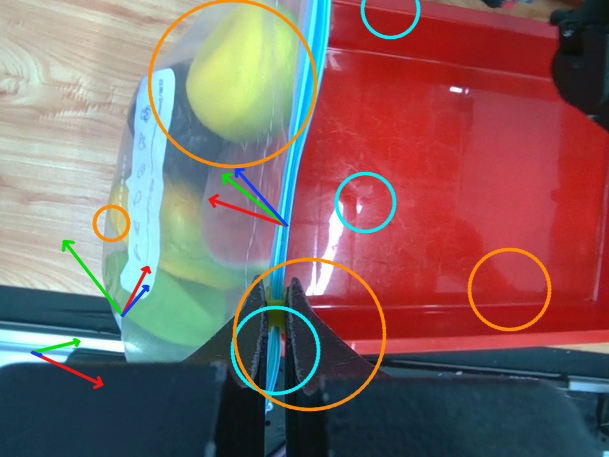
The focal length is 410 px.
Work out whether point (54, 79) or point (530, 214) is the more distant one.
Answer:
That's point (530, 214).
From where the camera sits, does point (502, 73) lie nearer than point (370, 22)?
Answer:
No
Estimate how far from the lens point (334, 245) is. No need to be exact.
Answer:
Close to 42 cm.
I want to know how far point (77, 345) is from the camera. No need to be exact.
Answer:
36 cm or so.
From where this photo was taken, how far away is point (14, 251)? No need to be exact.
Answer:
Somewhere near 34 cm.
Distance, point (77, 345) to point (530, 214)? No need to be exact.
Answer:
I get 49 cm.
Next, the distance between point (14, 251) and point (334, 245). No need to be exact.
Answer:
It comes to 29 cm.
